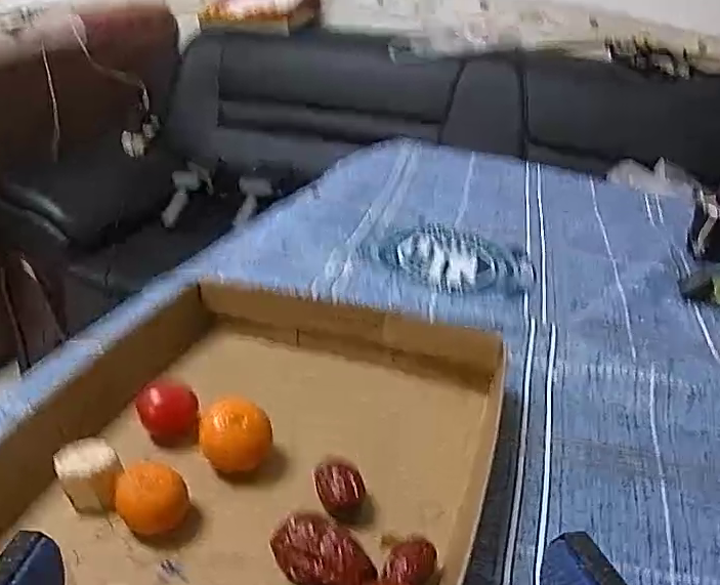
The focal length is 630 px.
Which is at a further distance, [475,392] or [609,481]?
[475,392]

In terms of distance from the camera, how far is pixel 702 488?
31.1 centimetres

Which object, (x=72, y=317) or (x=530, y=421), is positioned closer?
(x=530, y=421)

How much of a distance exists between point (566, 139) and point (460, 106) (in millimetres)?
261

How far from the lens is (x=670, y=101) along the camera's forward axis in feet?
4.292

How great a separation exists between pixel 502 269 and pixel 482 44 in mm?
1105

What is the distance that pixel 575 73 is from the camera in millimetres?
1386

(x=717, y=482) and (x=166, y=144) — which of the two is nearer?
(x=717, y=482)

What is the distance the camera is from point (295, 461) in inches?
12.06

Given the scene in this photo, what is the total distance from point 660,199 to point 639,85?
2.432 feet

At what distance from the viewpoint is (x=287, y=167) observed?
59.91 inches

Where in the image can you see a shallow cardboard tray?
[471,491]

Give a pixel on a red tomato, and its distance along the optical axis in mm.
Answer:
(166,411), 301 mm

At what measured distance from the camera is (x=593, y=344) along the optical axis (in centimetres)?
43.7

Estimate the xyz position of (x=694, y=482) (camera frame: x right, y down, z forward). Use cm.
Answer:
(19.6, 10.3, 31.5)

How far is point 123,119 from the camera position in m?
1.683

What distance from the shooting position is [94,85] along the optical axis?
5.132 ft

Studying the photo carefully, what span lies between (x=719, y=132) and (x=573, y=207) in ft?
2.866

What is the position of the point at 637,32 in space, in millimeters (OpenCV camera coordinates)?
(735, -695, 1448)
